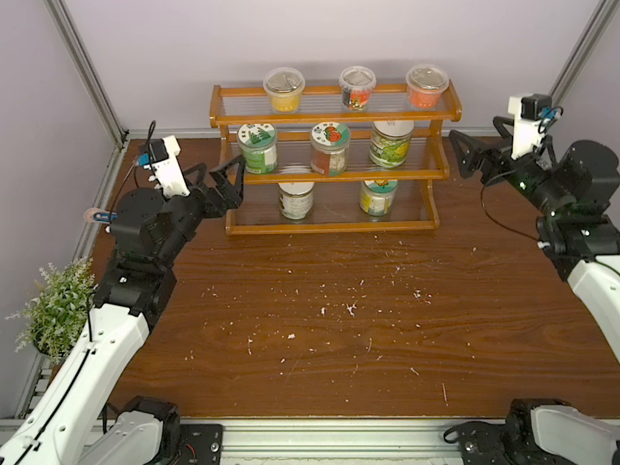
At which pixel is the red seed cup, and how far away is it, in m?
(357, 82), 0.841 m
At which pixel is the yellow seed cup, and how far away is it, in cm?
(284, 85), 83.7 cm
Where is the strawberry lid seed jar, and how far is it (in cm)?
(330, 140), 88.7 cm
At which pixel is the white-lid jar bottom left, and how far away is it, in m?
(296, 197), 0.977 m
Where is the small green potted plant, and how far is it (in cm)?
(60, 289), 75.7 cm
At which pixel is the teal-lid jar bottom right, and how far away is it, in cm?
(377, 198), 100.0 cm
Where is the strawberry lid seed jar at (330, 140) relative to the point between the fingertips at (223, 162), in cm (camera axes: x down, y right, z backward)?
-4.9, 19.0, -15.5
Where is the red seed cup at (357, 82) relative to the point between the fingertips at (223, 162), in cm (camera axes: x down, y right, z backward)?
-15.7, 23.8, -10.9
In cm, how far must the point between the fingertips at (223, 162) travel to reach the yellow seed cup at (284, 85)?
20.8
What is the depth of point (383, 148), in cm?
91.6
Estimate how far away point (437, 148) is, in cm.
96.7
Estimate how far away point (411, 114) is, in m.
0.875
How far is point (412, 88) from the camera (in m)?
0.846
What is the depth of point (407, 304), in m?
0.919
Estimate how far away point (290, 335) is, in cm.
87.6
